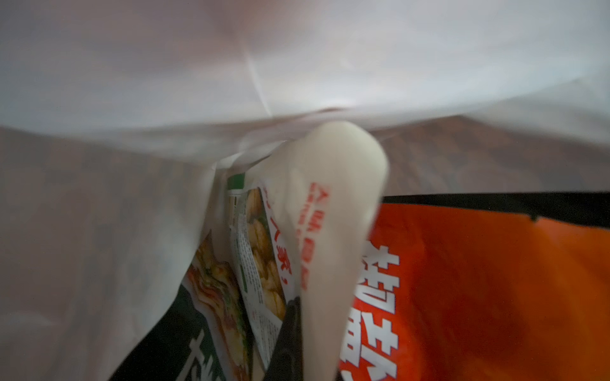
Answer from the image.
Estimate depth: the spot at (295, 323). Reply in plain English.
Depth: 7.8 centimetres.
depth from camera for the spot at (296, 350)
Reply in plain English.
About 6.8 centimetres.
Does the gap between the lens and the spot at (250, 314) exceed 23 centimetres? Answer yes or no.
No
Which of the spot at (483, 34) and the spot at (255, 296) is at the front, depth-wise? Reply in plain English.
That would be the spot at (483, 34).
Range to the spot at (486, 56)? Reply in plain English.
Maybe 4.9 centimetres.
